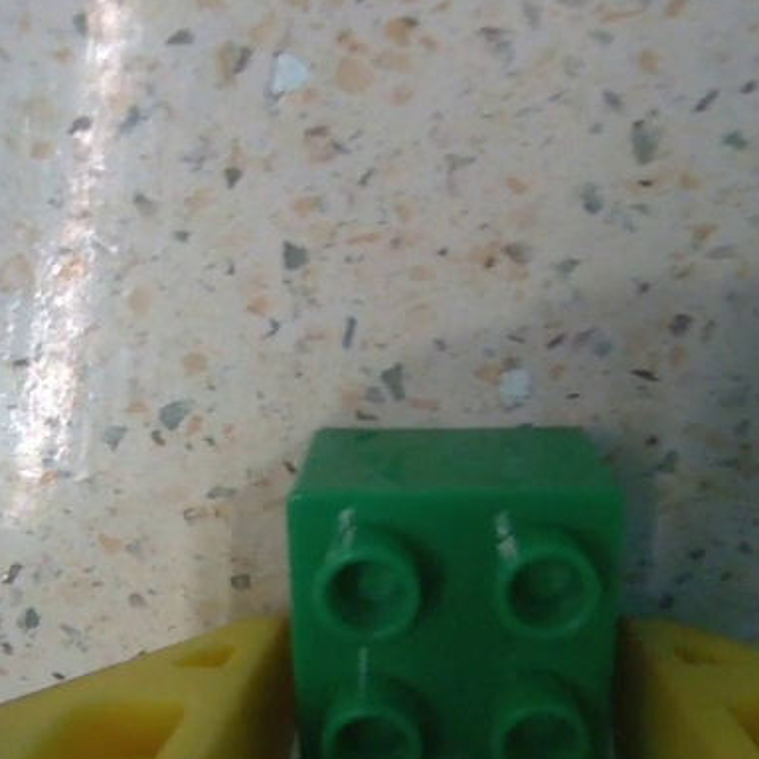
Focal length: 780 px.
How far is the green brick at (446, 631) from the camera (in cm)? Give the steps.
Real size ≈ 3.1 cm
Endpoints: (293, 631), (613, 631)
Size in the image = 613 - 293 = 320 px
Distance = focal length · real size / size in the image = 780 · 3.1 / 320 = 7.6 cm
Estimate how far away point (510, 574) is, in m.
0.069
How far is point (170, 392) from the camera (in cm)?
8.7
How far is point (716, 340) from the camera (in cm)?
8.7
